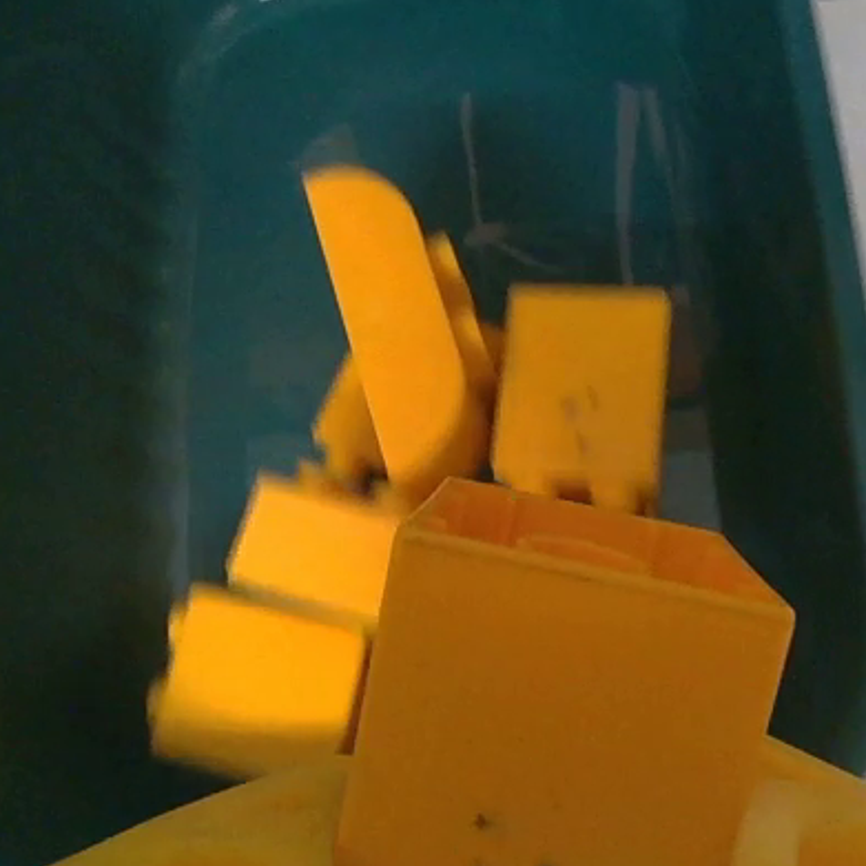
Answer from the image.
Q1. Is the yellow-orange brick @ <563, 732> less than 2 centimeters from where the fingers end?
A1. no

